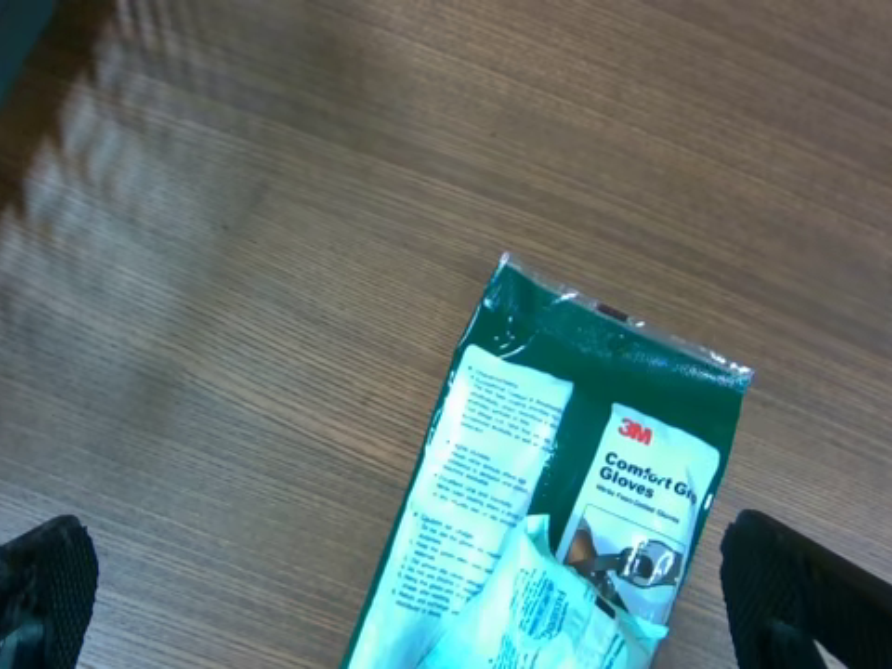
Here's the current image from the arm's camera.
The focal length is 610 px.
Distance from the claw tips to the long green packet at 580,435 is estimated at 18.9 centimetres.
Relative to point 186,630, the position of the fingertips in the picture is higher.
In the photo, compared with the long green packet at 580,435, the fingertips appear lower.
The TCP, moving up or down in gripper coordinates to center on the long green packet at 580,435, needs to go 8.6 centimetres down.
